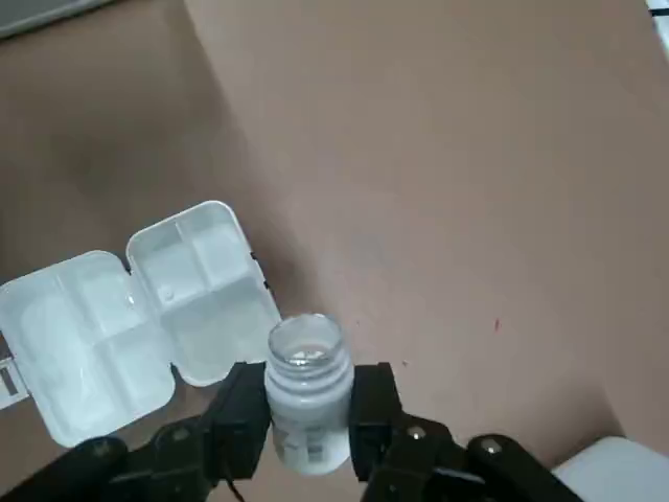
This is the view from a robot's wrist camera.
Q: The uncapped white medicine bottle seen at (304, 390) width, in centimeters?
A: 2.5
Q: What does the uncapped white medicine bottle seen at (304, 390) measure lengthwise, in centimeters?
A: 5.4
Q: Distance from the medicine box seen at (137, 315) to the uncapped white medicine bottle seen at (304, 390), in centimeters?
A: 18.9
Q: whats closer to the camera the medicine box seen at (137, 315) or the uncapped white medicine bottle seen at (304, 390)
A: uncapped white medicine bottle
